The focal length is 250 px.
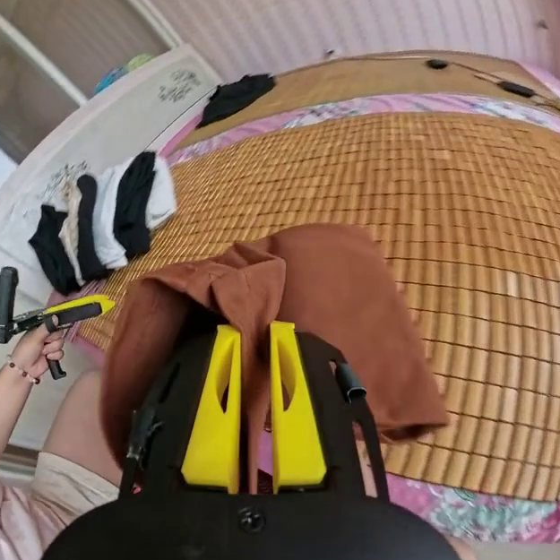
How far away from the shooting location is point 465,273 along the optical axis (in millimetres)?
317

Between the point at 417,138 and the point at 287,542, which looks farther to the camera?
the point at 417,138

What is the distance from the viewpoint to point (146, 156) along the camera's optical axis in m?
0.713

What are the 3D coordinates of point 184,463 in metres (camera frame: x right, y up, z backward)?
(-0.025, -0.048, -0.051)

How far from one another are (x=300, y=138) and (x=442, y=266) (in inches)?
23.96

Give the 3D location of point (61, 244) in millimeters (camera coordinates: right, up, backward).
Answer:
(-663, 142, -594)

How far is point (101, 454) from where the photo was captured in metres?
0.304

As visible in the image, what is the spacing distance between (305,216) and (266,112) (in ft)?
2.783

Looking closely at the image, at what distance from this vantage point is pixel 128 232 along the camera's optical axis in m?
0.657

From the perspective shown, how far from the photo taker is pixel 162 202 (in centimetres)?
72.3

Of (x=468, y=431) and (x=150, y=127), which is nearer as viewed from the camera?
(x=468, y=431)

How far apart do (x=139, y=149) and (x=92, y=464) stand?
1553 millimetres

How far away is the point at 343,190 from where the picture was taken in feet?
1.713

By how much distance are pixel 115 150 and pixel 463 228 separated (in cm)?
155.8

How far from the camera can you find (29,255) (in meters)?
0.779

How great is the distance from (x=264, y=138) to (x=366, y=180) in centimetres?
50.7

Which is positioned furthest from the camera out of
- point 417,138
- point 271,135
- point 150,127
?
point 150,127

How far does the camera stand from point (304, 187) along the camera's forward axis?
578 mm

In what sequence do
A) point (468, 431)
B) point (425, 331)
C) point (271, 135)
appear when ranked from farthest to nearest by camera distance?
1. point (271, 135)
2. point (425, 331)
3. point (468, 431)

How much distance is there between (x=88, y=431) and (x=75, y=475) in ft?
0.320

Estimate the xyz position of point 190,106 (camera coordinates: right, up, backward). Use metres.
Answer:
(-0.573, 1.232, -1.479)

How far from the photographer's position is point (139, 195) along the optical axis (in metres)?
0.681

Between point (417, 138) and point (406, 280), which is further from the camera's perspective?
point (417, 138)
